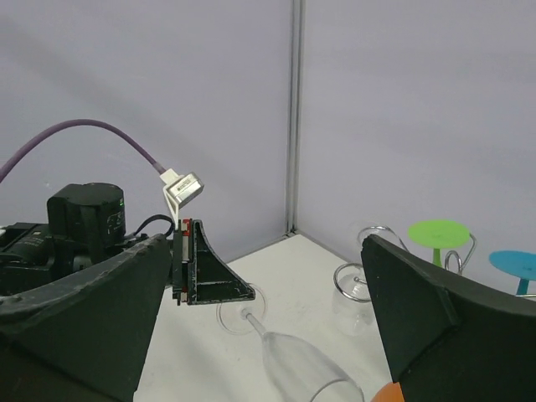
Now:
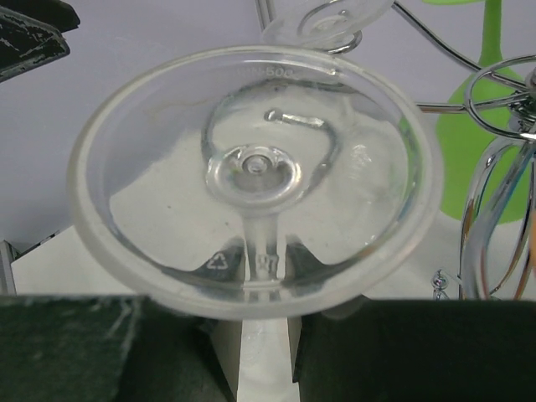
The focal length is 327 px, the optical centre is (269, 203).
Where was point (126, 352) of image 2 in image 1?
on the gripper
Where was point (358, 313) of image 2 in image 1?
on the gripper
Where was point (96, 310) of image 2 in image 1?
on the gripper
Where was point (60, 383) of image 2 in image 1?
on the gripper
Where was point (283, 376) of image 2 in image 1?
out of view
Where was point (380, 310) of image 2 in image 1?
on the gripper
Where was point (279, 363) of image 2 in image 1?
out of view
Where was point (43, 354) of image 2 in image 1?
on the gripper
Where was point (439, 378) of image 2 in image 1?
on the gripper
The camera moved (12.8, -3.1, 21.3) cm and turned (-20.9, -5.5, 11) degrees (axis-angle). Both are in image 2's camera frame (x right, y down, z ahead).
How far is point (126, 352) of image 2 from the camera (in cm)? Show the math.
Match in image 1: it moves with the camera, so can't triangulate
Depth ≈ 3.6 cm
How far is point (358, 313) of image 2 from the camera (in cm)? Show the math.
Match in image 1: it moves with the camera, so can't triangulate
Depth ≈ 4.2 cm
